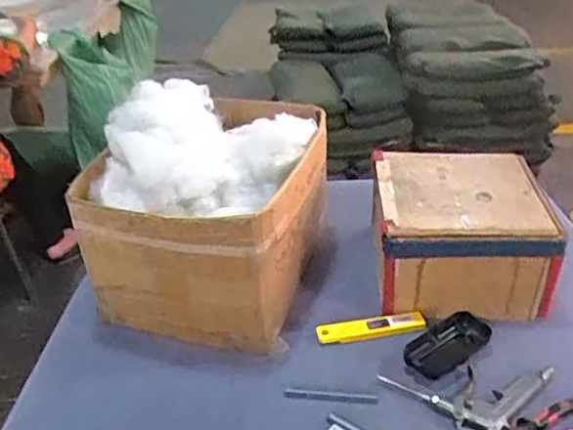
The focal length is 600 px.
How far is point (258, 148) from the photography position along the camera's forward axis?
728mm

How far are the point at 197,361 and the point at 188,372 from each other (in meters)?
0.020

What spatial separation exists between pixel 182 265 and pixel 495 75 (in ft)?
4.486

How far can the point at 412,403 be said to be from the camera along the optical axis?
25.62 inches

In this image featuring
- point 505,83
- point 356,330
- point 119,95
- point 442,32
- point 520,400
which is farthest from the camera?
point 119,95

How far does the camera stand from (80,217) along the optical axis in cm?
71.5

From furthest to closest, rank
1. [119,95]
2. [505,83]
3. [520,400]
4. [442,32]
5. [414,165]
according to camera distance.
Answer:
[119,95] → [442,32] → [505,83] → [414,165] → [520,400]

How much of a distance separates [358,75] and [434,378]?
4.451ft

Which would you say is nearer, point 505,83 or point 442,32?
point 505,83

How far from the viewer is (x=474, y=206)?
752mm

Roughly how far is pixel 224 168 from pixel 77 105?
6.706 ft

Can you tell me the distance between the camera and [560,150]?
227.7 centimetres

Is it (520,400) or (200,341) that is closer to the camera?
(520,400)

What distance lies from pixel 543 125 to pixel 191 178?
1.617 meters

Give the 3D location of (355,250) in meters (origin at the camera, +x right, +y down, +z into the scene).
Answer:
(0.099, 0.051, 0.865)

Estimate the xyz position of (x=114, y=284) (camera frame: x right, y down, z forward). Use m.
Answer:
(-0.212, 0.086, 0.745)

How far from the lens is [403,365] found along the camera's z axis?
2.256ft

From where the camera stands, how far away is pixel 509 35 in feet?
6.850

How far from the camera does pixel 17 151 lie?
8.210ft

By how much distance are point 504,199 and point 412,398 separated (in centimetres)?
27.4

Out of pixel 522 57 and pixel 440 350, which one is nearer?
pixel 440 350

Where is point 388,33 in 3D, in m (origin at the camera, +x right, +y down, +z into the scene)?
(0.366, -0.649, 2.161)

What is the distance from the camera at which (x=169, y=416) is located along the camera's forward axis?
0.676 meters
